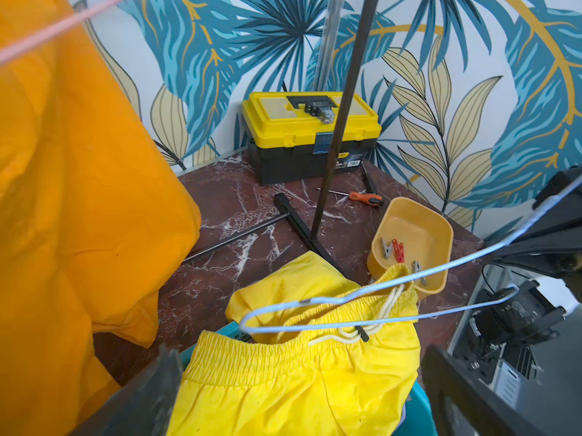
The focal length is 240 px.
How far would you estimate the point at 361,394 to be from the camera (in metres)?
0.321

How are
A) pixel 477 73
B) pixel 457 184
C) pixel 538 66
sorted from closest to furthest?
pixel 538 66 → pixel 477 73 → pixel 457 184

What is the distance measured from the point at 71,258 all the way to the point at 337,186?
0.600m

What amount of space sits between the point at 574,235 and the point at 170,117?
702 millimetres

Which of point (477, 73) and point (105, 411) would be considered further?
point (477, 73)

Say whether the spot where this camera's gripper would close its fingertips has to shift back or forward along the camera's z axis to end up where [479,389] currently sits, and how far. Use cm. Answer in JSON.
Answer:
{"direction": "back", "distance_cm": 2.7}

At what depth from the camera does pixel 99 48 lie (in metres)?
0.445

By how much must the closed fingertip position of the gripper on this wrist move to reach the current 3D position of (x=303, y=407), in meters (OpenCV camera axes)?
(0.011, 0.171, 0.208)

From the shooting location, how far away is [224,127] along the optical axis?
0.727 metres

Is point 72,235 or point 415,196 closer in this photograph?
point 72,235

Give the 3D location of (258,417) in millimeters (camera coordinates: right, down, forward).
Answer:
(-38, 222, 293)

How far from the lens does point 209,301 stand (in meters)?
0.470

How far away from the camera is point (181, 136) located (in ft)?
2.122

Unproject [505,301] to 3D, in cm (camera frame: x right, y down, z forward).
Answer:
(38.1, 13.9, 41.4)

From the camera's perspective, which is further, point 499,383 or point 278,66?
point 278,66

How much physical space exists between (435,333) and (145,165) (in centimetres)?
60.0

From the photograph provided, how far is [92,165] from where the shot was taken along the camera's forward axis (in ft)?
1.017

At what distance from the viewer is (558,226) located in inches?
7.44

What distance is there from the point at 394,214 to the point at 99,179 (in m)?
0.634

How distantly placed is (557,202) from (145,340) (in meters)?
0.544

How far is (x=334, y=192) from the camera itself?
71.1cm

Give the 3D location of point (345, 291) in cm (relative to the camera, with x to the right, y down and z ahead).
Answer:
(8.8, 10.9, 38.4)

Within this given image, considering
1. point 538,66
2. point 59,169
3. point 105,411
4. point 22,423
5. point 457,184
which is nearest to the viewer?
point 105,411

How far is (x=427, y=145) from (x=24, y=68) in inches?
31.98

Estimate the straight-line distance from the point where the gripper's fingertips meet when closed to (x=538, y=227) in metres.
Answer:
0.229

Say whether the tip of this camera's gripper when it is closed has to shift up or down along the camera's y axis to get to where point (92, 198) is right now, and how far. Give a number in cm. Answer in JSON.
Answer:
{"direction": "up", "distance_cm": 7.4}

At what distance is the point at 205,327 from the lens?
1.443 feet
